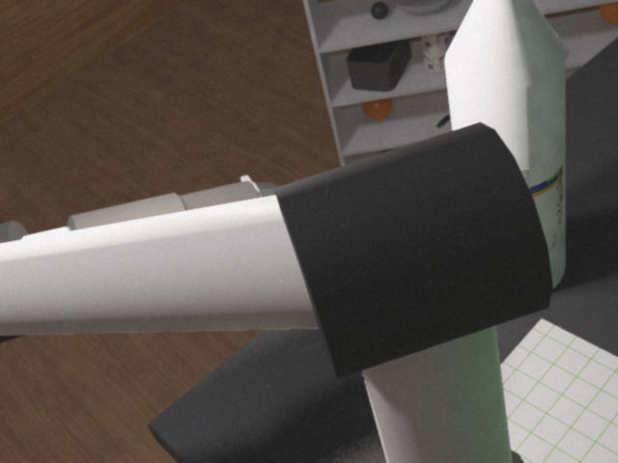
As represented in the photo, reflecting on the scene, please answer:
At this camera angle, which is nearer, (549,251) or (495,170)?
(495,170)

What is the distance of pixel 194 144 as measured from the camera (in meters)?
2.634

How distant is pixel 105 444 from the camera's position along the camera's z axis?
192.9cm

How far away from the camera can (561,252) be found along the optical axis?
2.553 feet

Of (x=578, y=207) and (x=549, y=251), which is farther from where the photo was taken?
(x=578, y=207)

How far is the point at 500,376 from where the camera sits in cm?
37.7

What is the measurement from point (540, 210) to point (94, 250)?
405mm

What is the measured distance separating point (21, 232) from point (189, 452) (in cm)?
25.5

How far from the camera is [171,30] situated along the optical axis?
10.289 ft

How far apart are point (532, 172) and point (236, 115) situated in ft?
6.786

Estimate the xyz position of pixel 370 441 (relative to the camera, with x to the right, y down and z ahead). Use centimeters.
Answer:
(5.0, 17.1, 72.2)

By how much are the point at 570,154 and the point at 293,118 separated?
5.781 ft

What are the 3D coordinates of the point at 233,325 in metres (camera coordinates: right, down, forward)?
(-0.033, 0.041, 0.388)

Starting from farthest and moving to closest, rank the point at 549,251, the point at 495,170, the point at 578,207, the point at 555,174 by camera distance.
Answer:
the point at 578,207 > the point at 549,251 > the point at 555,174 > the point at 495,170

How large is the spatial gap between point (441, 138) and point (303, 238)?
68mm

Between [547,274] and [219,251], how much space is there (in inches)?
5.32

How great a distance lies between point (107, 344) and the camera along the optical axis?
2.135 metres

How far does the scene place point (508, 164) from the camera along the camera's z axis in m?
0.305

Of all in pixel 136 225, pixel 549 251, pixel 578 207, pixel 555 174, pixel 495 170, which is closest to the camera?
pixel 495 170

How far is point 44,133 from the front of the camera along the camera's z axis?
283.3 cm

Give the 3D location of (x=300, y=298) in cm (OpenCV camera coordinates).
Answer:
(-0.3, 2.6, 34.3)

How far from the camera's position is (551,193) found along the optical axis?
71.5 centimetres
